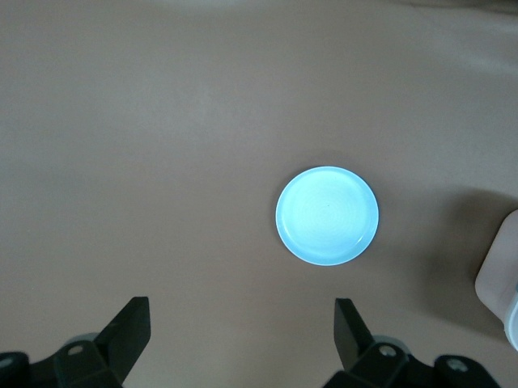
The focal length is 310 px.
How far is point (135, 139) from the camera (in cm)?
61.4
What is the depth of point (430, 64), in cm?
53.7
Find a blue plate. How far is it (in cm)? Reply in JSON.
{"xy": [326, 213], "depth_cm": 58.7}
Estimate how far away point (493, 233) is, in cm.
56.4
